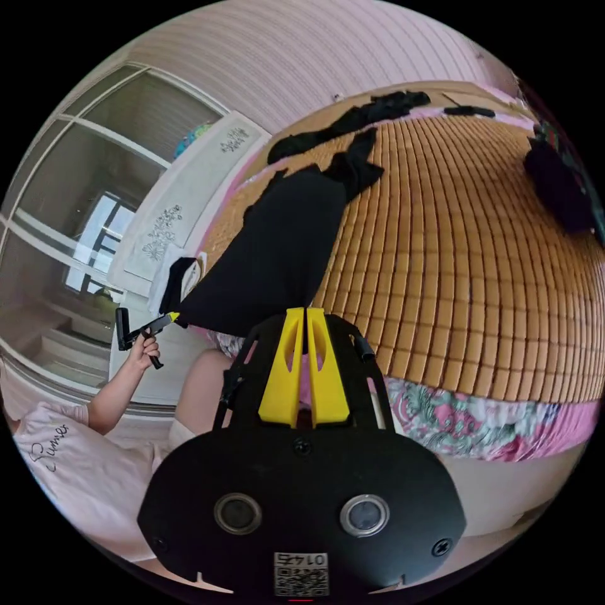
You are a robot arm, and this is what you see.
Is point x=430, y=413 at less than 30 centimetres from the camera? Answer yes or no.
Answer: Yes
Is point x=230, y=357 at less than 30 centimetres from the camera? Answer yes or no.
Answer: No
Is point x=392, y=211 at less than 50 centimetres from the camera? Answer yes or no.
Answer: Yes
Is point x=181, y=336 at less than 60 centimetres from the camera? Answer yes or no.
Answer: No
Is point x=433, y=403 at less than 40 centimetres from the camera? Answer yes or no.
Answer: Yes
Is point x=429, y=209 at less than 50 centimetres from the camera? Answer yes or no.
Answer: Yes
